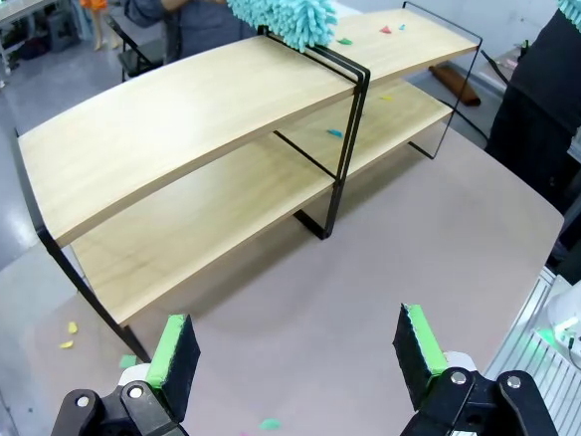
### Can you tell how far the point at <151, 167> is from the camera? Measure in centimetres.
Roughly 32.7 centimeters.

### So how far is the rack at <205, 132> from the point at <407, 31>? Measure in centimetres.
Around 48.0 centimeters.

### Estimate depth: the rack at <205, 132>. Measure in centimetres.
Close to 36.1 centimeters.

### Which one is closer up, the point at <574, 367> or the point at <88, 197>?
Closer: the point at <88, 197>

